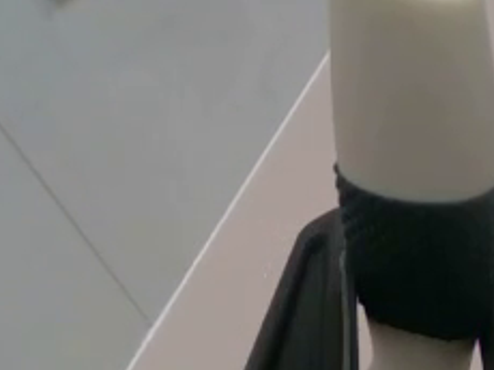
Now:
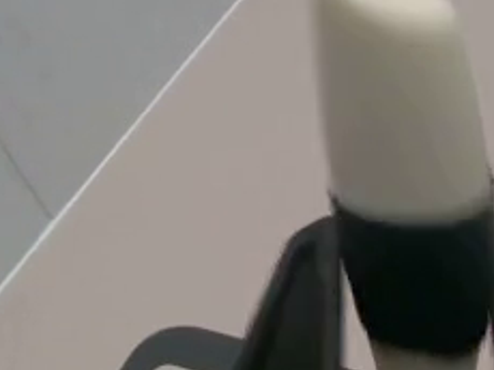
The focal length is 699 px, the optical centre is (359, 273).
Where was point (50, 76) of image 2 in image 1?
[141, 201]
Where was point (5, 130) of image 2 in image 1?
[107, 254]
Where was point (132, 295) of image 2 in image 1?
out of view
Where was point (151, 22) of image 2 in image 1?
[222, 137]
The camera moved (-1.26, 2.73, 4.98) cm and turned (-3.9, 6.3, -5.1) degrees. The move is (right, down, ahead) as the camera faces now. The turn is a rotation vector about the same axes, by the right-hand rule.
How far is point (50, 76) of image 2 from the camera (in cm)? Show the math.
Same point in image 1: (141, 201)
Lens distortion: small
Corrected for the turn = (141, 201) rotated by (3.9, -6.3, 5.1) degrees = (60, 125)
Disparity in y = 125 - 76 = 49 px
Pixels from centre = 125 - 273 = -148 px
Depth = (focal length × move down - pixels from centre × move ahead) / disparity = (699 × 2.73 - (-148) × 4.98) / 49 = (1908.27 - (-737.04)) / 49 = 2645.31 / 49 = 54.0 cm
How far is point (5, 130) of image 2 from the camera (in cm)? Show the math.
Same point in image 1: (107, 254)
Lens distortion: small
Corrected for the turn = (107, 254) rotated by (3.9, -6.3, 5.1) degrees = (20, 177)
Disparity in y = 177 - 130 = 47 px
Pixels from centre = 177 - 273 = -96 px
Depth = (focal length × move down - pixels from centre × move ahead) / disparity = (699 × 2.73 - (-96) × 4.98) / 47 = (1908.27 - (-478.08)) / 47 = 2386.35 / 47 = 50.8 cm
